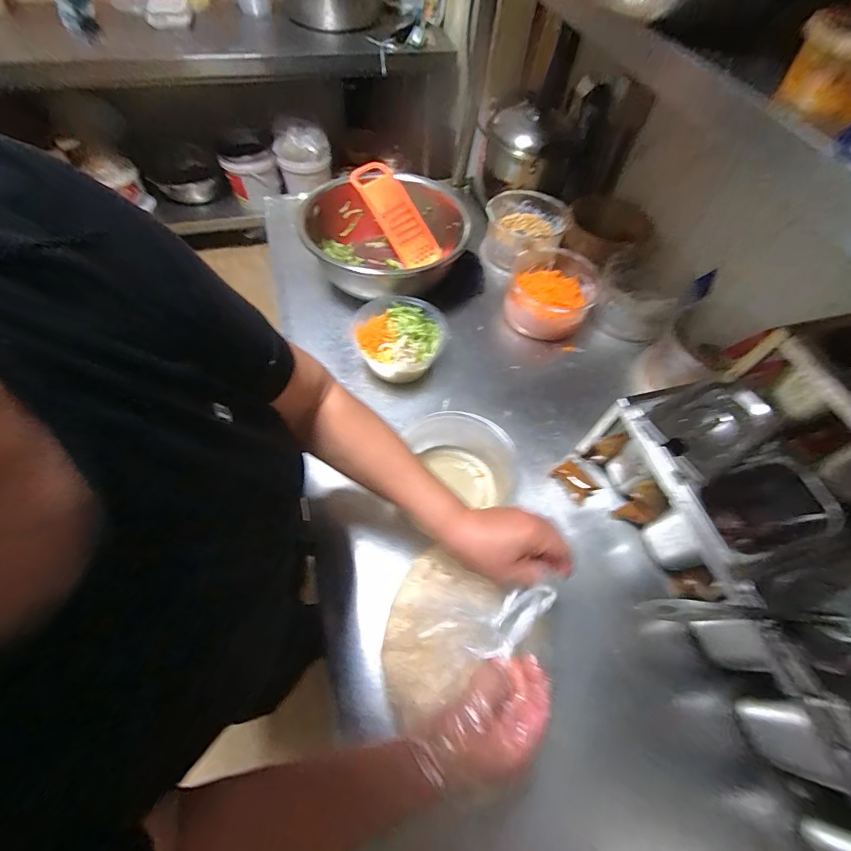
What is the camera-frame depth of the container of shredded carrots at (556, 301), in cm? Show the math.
Edges: (504, 295), (598, 295)
Physical size across the line of sight ≈ 18.7 cm
Size in pixels = 598 - 504 = 94 px
Focal length ≈ 400 px
Distance = focal length * physical size / size in pixels = 400 * 18.7 / 94 = 79.6 cm
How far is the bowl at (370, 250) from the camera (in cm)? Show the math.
Edges: (298, 232), (470, 232)
Physical size across the line of sight ≈ 35.6 cm
Size in pixels = 470 - 298 = 172 px
Distance = focal length * physical size / size in pixels = 400 * 35.6 / 172 = 82.8 cm
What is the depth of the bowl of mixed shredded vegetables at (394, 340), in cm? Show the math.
Edges: (352, 336), (447, 336)
Physical size across the line of sight ≈ 17.3 cm
Size in pixels = 447 - 352 = 95 px
Distance = focal length * physical size / size in pixels = 400 * 17.3 / 95 = 72.8 cm
